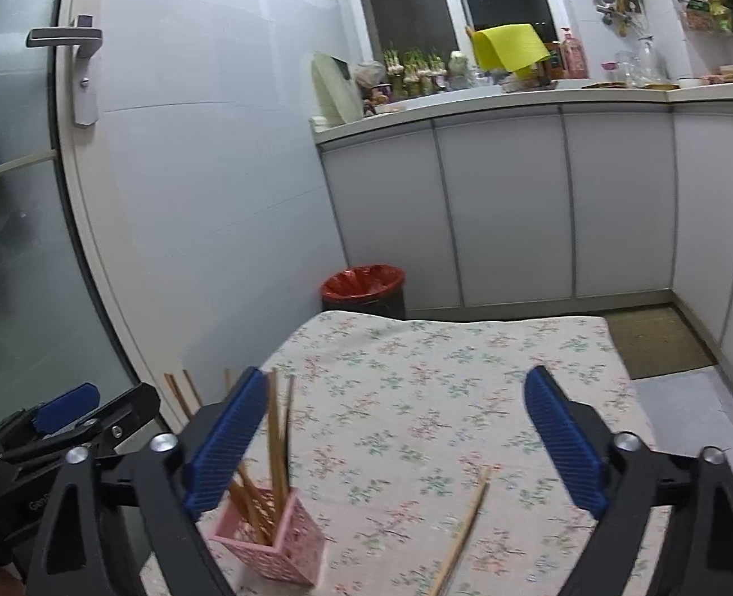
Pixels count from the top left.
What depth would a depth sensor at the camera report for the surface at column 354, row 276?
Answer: 115.8 cm.
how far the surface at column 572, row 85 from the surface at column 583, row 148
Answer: 61.6 cm.
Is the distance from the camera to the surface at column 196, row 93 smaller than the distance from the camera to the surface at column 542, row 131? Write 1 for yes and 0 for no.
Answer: 1
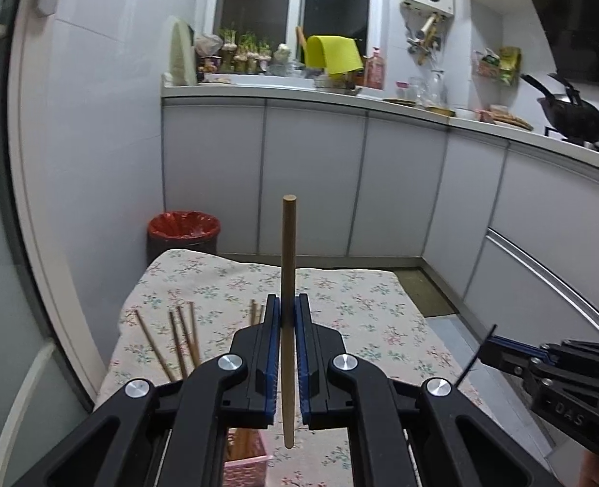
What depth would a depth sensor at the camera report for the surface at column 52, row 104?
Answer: 34.6 cm.
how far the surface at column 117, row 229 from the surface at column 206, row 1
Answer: 149.0 cm.
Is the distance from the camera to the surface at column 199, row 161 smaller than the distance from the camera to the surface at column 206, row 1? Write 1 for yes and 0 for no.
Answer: 1
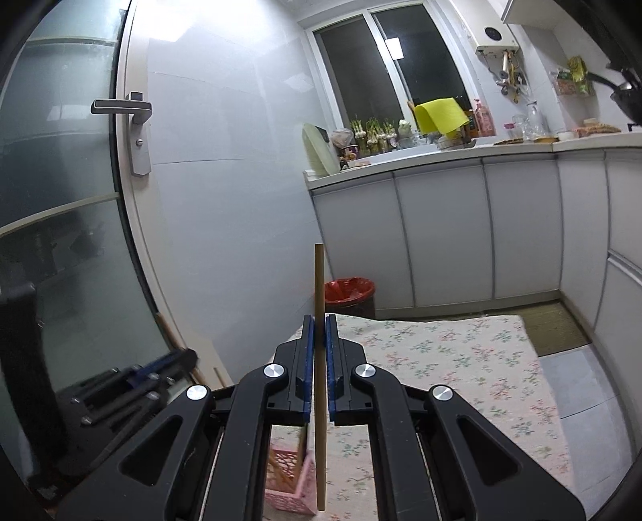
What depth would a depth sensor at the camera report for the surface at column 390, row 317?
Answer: 119.5 cm.
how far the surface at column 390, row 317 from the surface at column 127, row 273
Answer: 113.5 cm.
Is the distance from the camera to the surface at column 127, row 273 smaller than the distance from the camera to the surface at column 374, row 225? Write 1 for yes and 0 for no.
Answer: 1
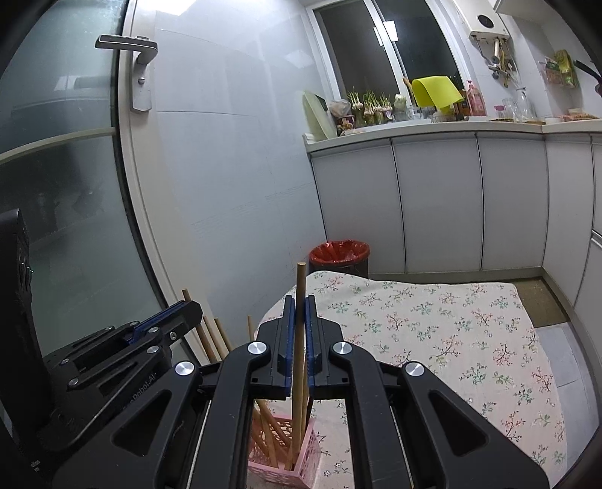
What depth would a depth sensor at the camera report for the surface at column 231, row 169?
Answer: 63.3 cm.
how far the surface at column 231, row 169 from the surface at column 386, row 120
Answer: 120.4 cm.
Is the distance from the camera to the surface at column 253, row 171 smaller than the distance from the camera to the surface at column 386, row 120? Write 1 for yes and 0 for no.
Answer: 1
